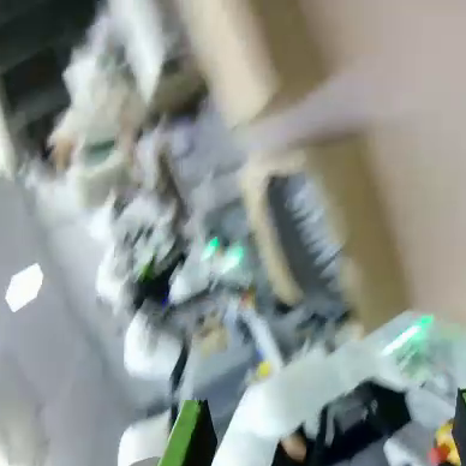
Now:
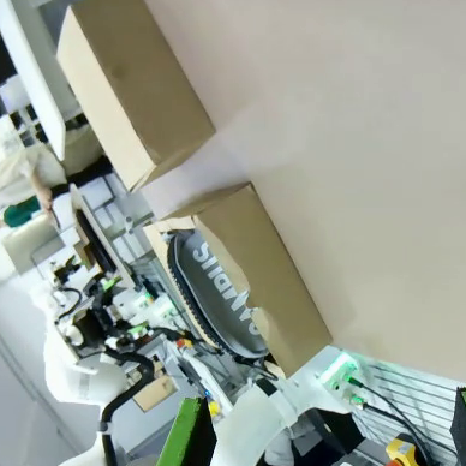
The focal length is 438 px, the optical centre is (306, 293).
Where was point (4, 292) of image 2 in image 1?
[71, 231]
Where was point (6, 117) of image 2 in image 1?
[91, 61]
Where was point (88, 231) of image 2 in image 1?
[167, 178]
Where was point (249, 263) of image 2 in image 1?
[343, 215]
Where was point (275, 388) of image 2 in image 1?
[336, 353]
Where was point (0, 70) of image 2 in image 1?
[88, 16]
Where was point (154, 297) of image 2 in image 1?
[224, 250]
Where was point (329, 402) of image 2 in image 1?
[387, 376]
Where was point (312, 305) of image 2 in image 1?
[398, 267]
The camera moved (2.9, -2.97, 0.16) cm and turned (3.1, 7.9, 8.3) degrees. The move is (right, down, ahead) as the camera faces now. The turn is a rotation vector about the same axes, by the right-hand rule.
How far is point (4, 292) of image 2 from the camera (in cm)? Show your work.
In image 1: (71, 231)
Lens distortion: too large to triangulate
Depth ≈ 493.5 cm
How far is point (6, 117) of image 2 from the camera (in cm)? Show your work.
In image 1: (91, 61)
Lens distortion: too large to triangulate
Depth ≈ 384.2 cm
